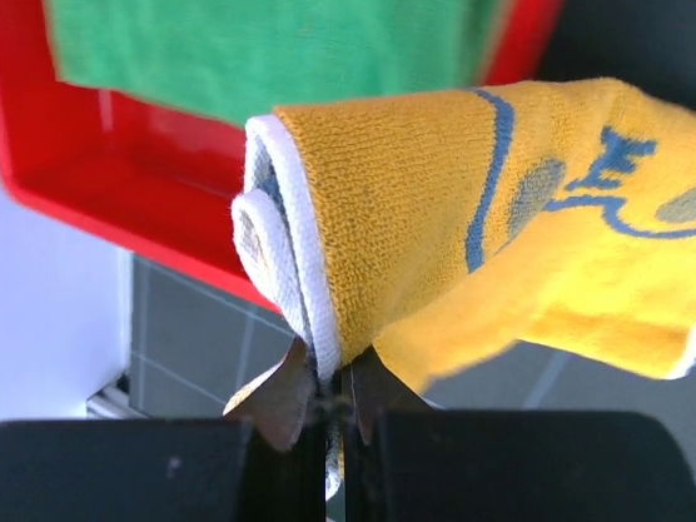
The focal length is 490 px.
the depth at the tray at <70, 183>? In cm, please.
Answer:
32.4
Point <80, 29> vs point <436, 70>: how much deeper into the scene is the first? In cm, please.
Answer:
7.8
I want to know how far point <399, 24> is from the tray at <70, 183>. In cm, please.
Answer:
24.1
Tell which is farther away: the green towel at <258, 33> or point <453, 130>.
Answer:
green towel at <258, 33>
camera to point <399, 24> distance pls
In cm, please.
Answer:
21.0
